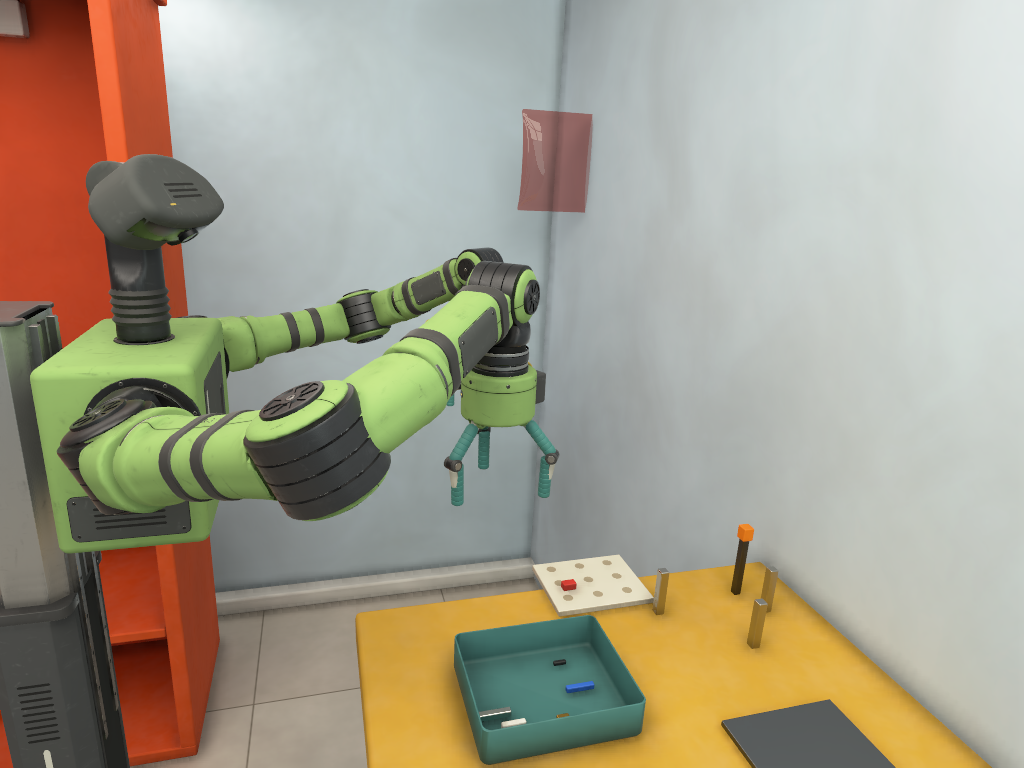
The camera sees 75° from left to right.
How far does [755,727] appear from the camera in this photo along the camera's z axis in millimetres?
813

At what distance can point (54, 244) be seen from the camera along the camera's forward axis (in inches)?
63.88

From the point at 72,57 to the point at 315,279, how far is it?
2.537 feet

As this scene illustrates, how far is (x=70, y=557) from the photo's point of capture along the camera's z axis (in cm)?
88.2

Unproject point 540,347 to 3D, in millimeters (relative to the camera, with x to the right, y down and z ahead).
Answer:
(97, -125, 2294)

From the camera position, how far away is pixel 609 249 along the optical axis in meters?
1.752

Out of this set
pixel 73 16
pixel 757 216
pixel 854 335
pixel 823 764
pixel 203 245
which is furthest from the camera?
pixel 203 245

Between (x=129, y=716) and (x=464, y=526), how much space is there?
3.681 feet

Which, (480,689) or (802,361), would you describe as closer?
(480,689)

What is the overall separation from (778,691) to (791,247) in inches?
26.07

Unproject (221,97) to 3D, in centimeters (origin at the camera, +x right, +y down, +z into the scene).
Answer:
(-78.7, -77.7, 181.9)

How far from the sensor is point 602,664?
0.909m

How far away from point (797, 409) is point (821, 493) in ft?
0.449

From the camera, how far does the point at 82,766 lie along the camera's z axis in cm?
93.5

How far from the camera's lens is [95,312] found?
1.691m

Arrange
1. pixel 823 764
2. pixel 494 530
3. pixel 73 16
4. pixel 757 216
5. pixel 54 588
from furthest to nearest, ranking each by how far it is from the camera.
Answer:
pixel 494 530 → pixel 73 16 → pixel 757 216 → pixel 54 588 → pixel 823 764

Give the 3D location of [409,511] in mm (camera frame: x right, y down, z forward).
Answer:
(-358, 445, 2345)

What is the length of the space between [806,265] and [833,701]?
2.049 feet

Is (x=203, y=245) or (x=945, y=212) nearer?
(x=945, y=212)

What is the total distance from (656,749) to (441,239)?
1.624 m

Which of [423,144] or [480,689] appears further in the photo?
[423,144]

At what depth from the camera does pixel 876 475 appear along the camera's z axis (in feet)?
3.054

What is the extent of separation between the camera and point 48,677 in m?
0.878
